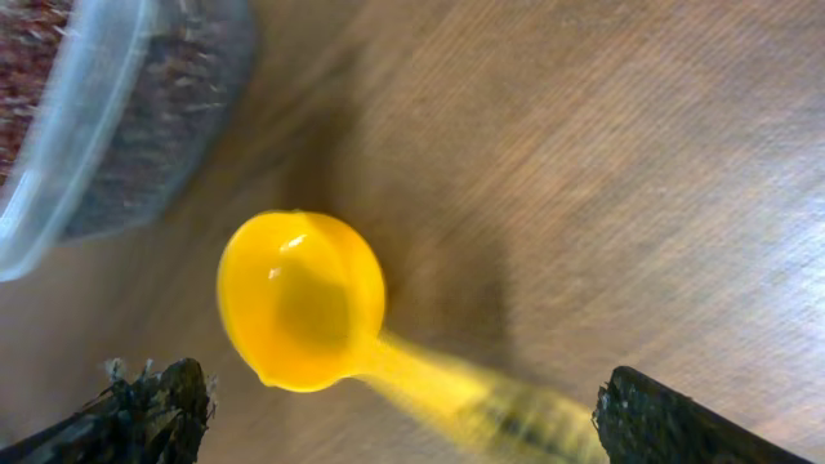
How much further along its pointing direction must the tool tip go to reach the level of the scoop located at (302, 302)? 65 mm
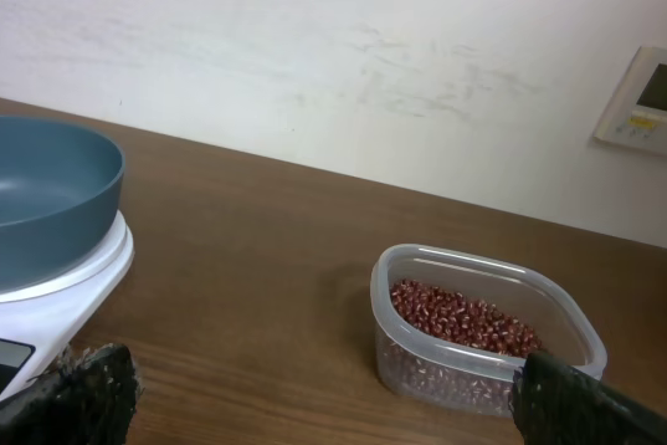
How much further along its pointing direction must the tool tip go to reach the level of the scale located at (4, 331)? 125 mm
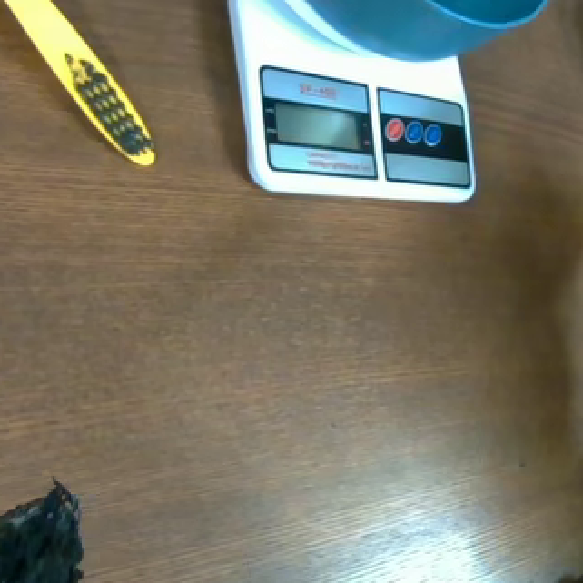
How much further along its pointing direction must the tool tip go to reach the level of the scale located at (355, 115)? 278 mm
